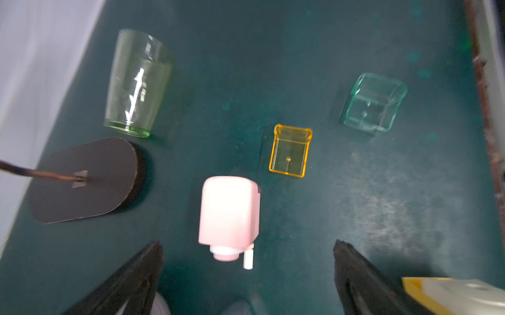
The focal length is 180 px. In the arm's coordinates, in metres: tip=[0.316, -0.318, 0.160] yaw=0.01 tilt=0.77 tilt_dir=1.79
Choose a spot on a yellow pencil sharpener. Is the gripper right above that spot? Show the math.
Yellow pencil sharpener: pixel (292, 141)
Spot straight below the gripper: (272, 224)
Error right in the picture ≈ 0.033 m
Error up in the picture ≈ 0.107 m
Picture right, in the arm's axes = (cos(yaw), sin(yaw)) = (cos(0.01), sin(0.01)) = (1.000, 0.010)
Picture up, in the arm's axes = (-sin(yaw), cos(yaw)) = (-0.010, 1.000)
Move = error right × picture right + error up × picture up = 0.033 × (1.000, 0.010) + 0.107 × (-0.010, 1.000) = (0.032, 0.107) m
New position = tip + move = (0.316, -0.318) + (0.032, 0.107) = (0.348, -0.211) m
Distance to move = √(0.032² + 0.107²) = 0.112 m
Lined up (within 0.02 m)? 0.112 ≥ 0.02, so no
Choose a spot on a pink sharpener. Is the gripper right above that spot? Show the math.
Pink sharpener: pixel (230, 194)
Spot straight below the gripper: (272, 224)
Error right in the picture ≈ -0.035 m
Error up in the picture ≈ 0.033 m
Picture right, in the arm's axes = (cos(yaw), sin(yaw)) = (cos(0.01), sin(0.01)) = (1.000, 0.010)
Picture up, in the arm's axes = (-sin(yaw), cos(yaw)) = (-0.010, 1.000)
Move = error right × picture right + error up × picture up = -0.035 × (1.000, 0.010) + 0.033 × (-0.010, 1.000) = (-0.035, 0.033) m
New position = tip + move = (0.316, -0.318) + (-0.035, 0.033) = (0.281, -0.285) m
Distance to move = √((-0.035)² + 0.033²) = 0.048 m
Lined up (within 0.02 m)? 0.048 ≥ 0.02, so no
